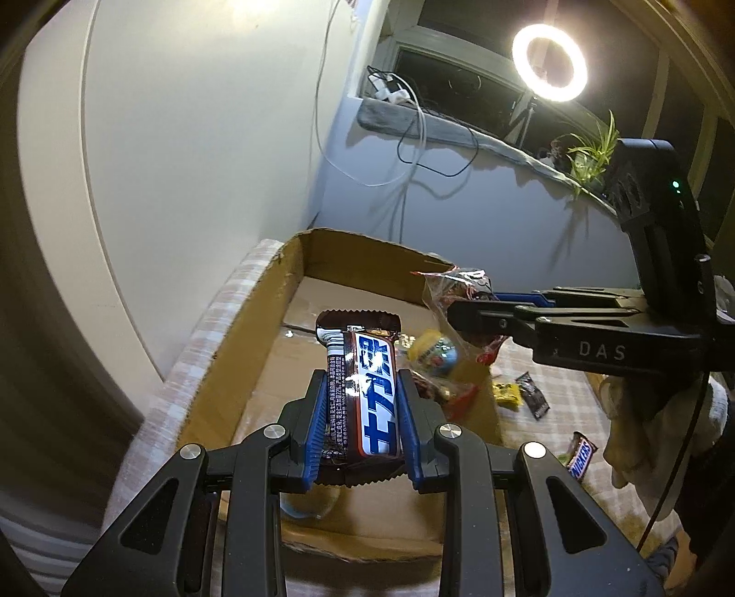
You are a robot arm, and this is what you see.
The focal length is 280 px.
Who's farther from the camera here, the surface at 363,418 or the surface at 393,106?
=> It's the surface at 393,106.
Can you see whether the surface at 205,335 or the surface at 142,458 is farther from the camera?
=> The surface at 205,335 is the more distant one.
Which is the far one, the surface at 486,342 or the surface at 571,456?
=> The farther one is the surface at 571,456.
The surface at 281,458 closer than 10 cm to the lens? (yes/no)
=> yes
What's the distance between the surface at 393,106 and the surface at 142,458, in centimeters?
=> About 72.4 cm apart.
